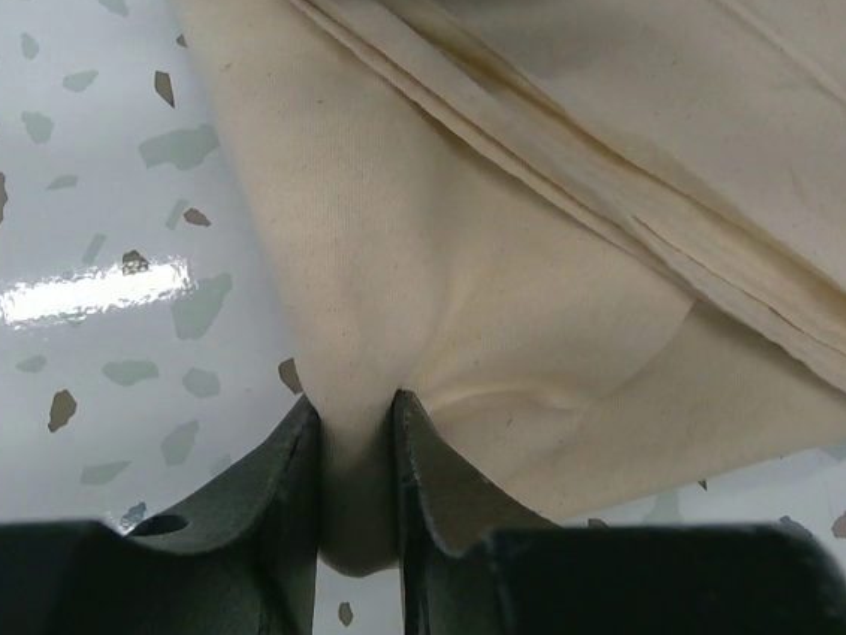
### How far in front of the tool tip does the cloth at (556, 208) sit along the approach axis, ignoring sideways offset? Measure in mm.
~43 mm

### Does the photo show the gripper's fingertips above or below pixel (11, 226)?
Below

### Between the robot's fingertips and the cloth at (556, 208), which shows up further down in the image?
The robot's fingertips

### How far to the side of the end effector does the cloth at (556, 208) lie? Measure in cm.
Right: 5.2 cm

